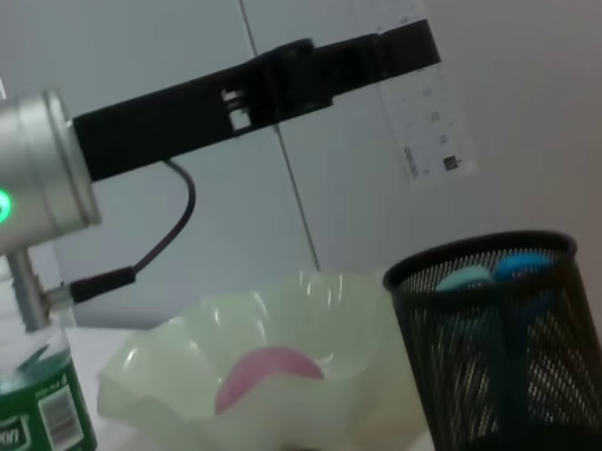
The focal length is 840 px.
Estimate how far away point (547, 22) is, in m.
0.461
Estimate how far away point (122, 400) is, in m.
0.502
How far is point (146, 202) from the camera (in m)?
0.784
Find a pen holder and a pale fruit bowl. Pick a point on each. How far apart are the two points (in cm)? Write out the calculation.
Pen holder: at (507, 359), depth ~ 33.7 cm
Pale fruit bowl: at (162, 382), depth ~ 55.6 cm
Difference in the image plane ~ 16.5 cm
Depth difference = 55.6 - 33.7 = 21.9 cm
Total distance = sqrt(difference in the image plane**2 + depth difference**2) = sqrt(16.5**2 + 21.9**2) = 27.4 cm
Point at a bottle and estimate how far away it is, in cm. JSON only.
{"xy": [17, 370], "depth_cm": 45.8}
